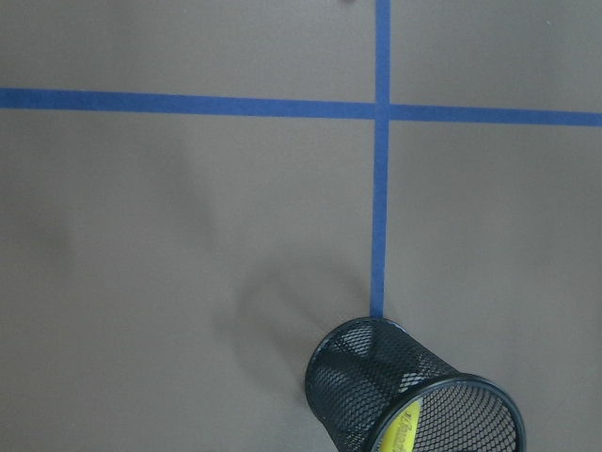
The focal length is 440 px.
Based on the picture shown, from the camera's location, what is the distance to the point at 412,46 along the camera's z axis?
10.92 inches

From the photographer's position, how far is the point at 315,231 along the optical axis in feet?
0.903

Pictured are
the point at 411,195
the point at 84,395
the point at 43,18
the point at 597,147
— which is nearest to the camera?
the point at 43,18

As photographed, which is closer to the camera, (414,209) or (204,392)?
(204,392)

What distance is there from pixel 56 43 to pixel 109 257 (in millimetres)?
114

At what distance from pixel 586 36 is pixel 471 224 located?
16.2cm

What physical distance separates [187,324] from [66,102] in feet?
0.455

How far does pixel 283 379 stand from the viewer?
282 millimetres

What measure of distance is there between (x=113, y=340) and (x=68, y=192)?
8.6 centimetres

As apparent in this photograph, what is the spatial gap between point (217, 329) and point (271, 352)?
3.8 cm

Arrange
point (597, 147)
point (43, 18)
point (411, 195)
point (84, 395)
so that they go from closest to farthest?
point (43, 18), point (84, 395), point (411, 195), point (597, 147)

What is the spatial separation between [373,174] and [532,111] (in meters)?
0.130

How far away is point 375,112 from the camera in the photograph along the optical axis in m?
0.276

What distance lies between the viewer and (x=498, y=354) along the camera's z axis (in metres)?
0.328

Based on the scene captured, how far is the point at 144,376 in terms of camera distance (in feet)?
0.843

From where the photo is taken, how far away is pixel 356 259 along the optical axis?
28.5 centimetres

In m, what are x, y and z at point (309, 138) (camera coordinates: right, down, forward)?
(0.005, -0.054, 0.267)

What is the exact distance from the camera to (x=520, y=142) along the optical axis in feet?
1.016

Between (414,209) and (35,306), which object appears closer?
(35,306)

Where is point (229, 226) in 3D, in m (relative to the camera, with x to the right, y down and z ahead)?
(-0.043, -0.001, 0.260)

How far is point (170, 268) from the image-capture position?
253 mm

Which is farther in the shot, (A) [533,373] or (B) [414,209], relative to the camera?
(A) [533,373]

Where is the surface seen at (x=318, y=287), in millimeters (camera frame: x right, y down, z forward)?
(11, 38, 281)
